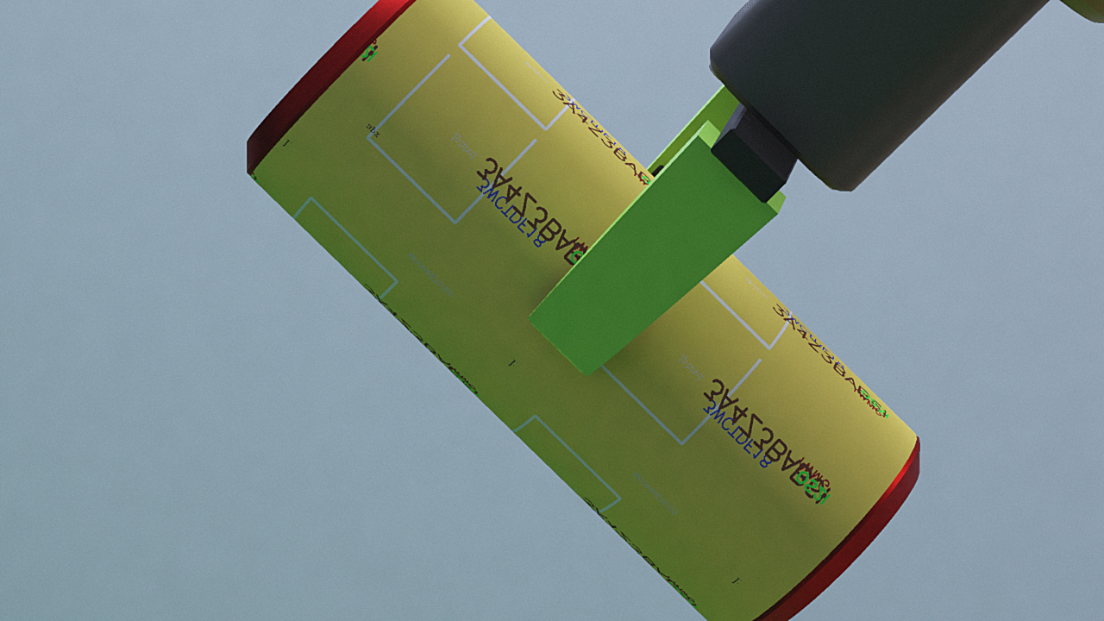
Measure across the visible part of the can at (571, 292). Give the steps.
Actual size ≈ 13.4 cm
Opposite edges: (325, 53), (851, 564)
Size in pixels = √((851 - 325)² + (564 - 53)²) = 733 px
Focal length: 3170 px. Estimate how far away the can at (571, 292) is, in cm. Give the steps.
Distance from the camera = focal length · actual size / size in pixels = 3170 · 13.4 / 733 = 58.0 cm
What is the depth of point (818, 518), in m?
0.578
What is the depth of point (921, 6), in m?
0.547
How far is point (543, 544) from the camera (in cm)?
371.9
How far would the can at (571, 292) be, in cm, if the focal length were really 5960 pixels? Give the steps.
Distance from the camera = focal length · actual size / size in pixels = 5960 · 13.4 / 733 = 109.0 cm
